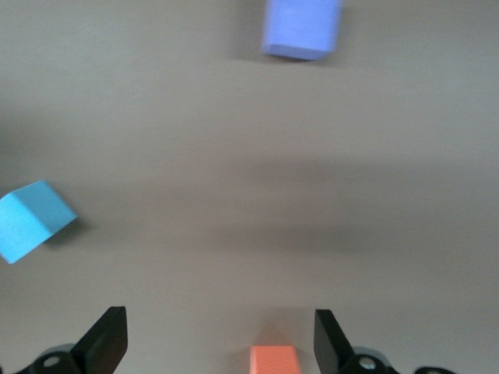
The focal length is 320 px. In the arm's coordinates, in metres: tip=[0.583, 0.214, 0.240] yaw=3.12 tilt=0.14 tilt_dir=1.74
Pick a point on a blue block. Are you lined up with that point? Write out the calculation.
Blue block: pixel (30, 214)
Going straight down, the gripper lands at: (228, 197)
Error right in the image ~ -0.213 m
Error up in the image ~ 0.000 m
Image right, in the arm's axes = (cos(yaw), sin(yaw)) = (cos(3.12), sin(3.12)) = (-1.000, 0.022)
Image up, in the arm's axes = (-sin(yaw), cos(yaw)) = (-0.022, -1.000)
Move = error right * image right + error up * image up = -0.213 * (-1.000, 0.022) + 0.000 * (-0.022, -1.000) = (0.213, -0.005) m
Target = tip + move = (0.583, 0.214) + (0.213, -0.005) = (0.796, 0.209) m
Length of the move = sqrt(0.213**2 + (-0.005)**2) = 0.213 m
Lined up (within 0.02 m)? 0.213 >= 0.02, so no
